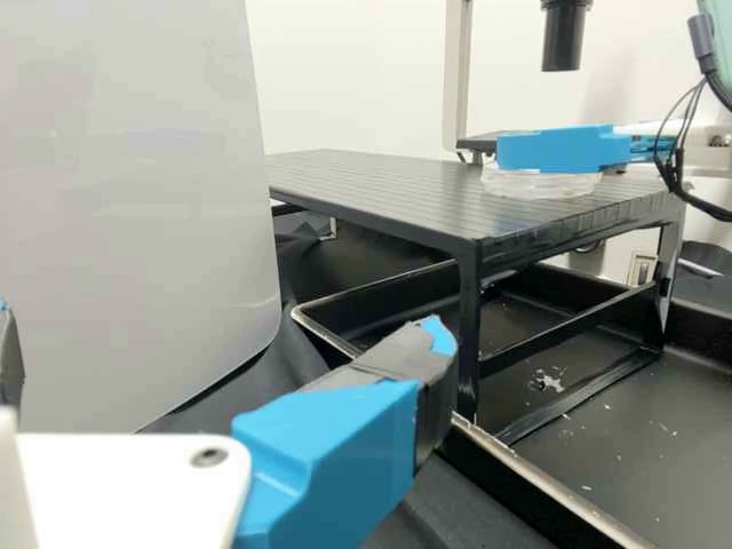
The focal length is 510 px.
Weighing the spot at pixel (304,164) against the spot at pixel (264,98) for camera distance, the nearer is the spot at pixel (304,164).
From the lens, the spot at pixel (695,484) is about 0.312 metres away.
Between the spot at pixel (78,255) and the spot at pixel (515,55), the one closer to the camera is the spot at pixel (78,255).
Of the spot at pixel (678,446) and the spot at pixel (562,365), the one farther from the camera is the spot at pixel (562,365).
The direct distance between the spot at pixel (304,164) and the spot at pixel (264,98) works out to 0.442 metres.
